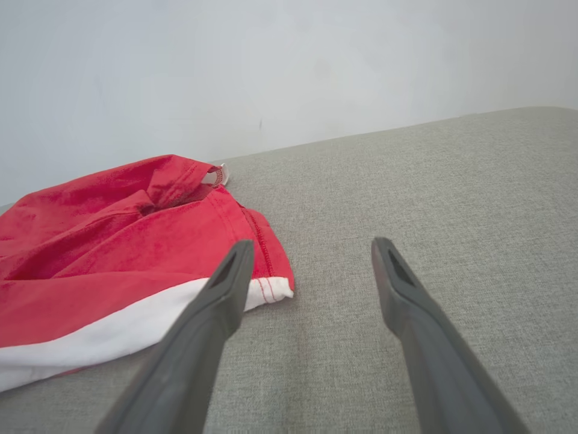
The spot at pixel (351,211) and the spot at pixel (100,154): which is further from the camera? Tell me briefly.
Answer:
Farther: the spot at pixel (100,154)
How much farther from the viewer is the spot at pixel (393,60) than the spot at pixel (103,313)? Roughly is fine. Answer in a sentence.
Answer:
The gap is 349 millimeters.
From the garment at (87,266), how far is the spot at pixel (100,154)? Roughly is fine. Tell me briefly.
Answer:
Somewhere around 556 millimeters.
